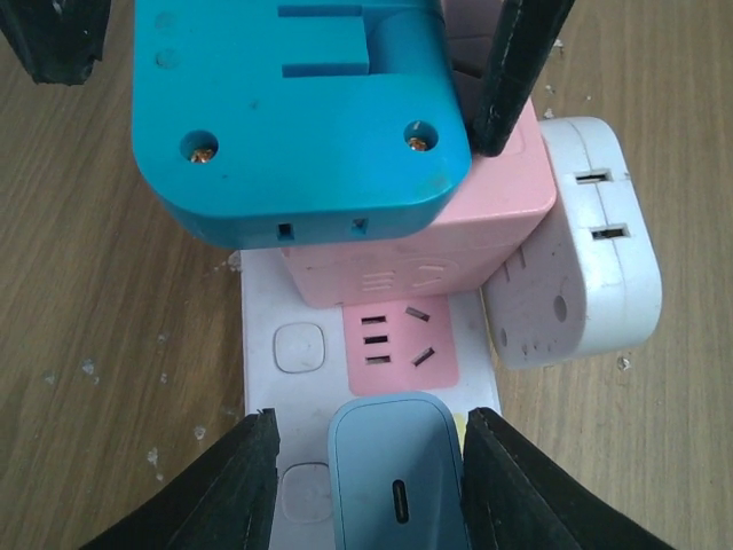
What distance is pixel (297, 256) from the camera at? Answer in a sentence.
Answer: I'd estimate 0.098 metres.
How far from the camera would you say pixel (565, 175) is? Tell me briefly.
Answer: Around 0.095 metres.
Where along the depth axis is pixel (343, 79), counting from the camera? Answer in a sentence.
Answer: I'd say 0.077 metres.
Tell which is farther away: pixel (297, 112) or pixel (594, 80). Tell me briefly.
Answer: Farther: pixel (594, 80)
Give the depth of pixel (715, 489) relative to the camera. Tell me briefly.
Answer: Depth: 0.155 metres.
How far is pixel (423, 485) from where the picture was taken? Tell me briefly.
Answer: 0.090 metres, roughly.
Pixel (297, 256) to pixel (423, 485), how far? Tell me briefly.
Answer: About 0.054 metres apart.
